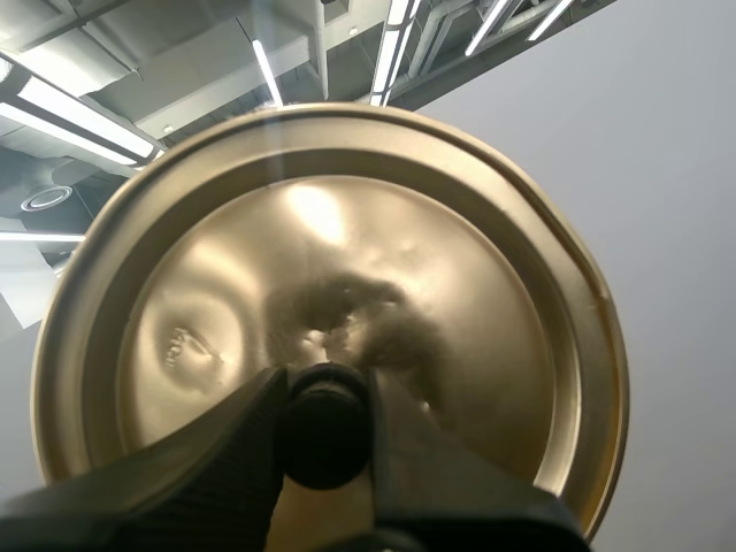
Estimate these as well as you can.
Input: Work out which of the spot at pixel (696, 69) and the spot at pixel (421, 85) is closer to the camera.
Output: The spot at pixel (696, 69).
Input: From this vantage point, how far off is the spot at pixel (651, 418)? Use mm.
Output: 440 mm.
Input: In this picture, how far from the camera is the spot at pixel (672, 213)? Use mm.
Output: 486 mm.
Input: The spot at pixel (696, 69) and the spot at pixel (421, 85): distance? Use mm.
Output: 3356 mm.
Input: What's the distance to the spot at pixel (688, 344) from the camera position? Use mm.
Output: 453 mm.
